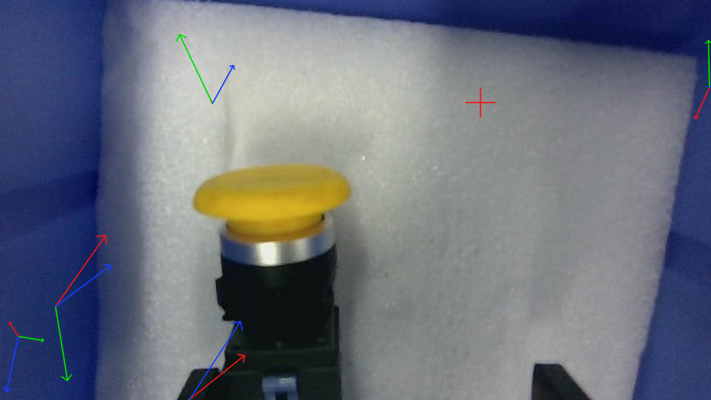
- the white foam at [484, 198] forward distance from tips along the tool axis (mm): 11
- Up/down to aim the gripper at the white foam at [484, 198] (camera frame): up
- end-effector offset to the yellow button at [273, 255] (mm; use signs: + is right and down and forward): (-26, -44, -25)
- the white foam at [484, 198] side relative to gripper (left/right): right
